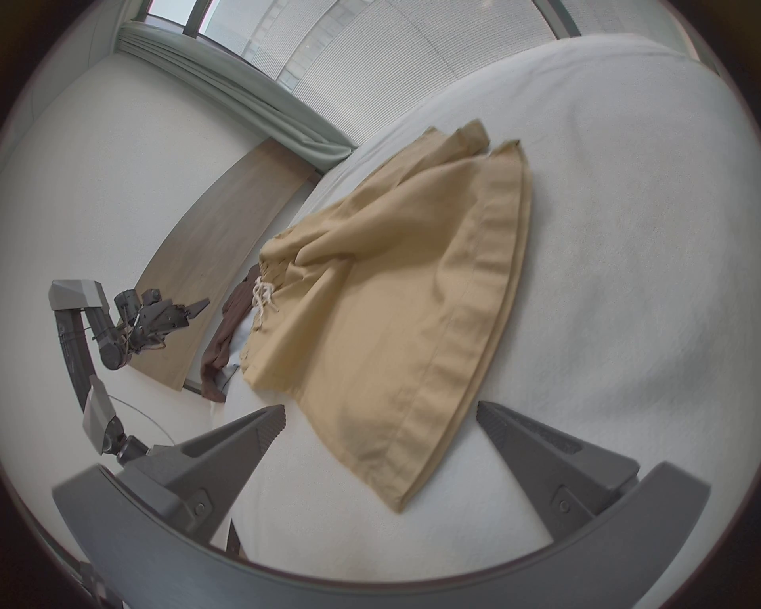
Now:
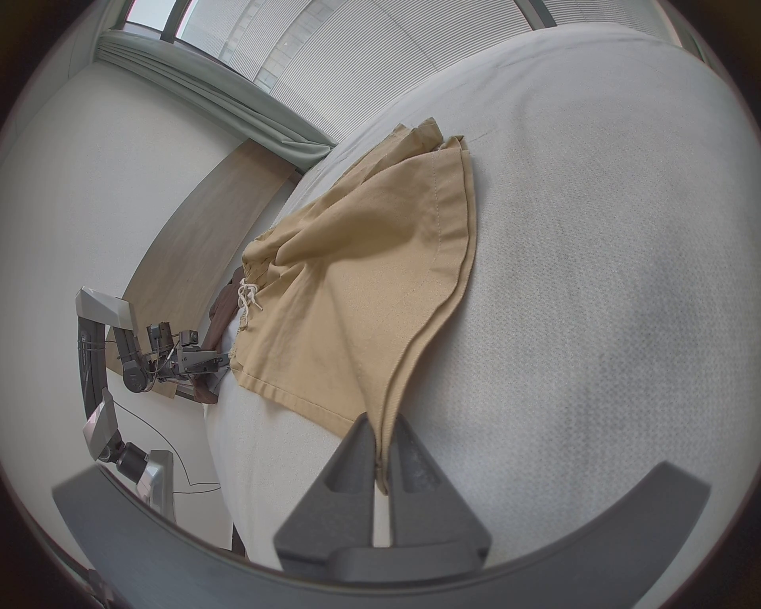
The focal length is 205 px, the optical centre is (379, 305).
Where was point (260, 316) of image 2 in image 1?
[276, 317]
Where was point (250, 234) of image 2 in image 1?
[267, 232]
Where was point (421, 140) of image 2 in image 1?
[467, 142]
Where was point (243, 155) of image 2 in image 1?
[263, 153]
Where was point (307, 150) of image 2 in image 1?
[327, 151]
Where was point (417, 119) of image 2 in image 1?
[449, 122]
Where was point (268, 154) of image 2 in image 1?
[289, 153]
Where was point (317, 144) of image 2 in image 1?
[338, 145]
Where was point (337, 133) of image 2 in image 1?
[358, 136]
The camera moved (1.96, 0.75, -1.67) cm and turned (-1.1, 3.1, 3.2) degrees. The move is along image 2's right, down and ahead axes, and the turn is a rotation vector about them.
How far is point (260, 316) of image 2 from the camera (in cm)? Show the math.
Same point in image 1: (276, 317)
Lens distortion: too large to triangulate
Depth by eye ≈ 31.6 cm
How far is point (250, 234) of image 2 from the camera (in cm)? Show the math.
Same point in image 1: (267, 232)
Lens distortion: too large to triangulate
Depth by eye ≈ 99.1 cm
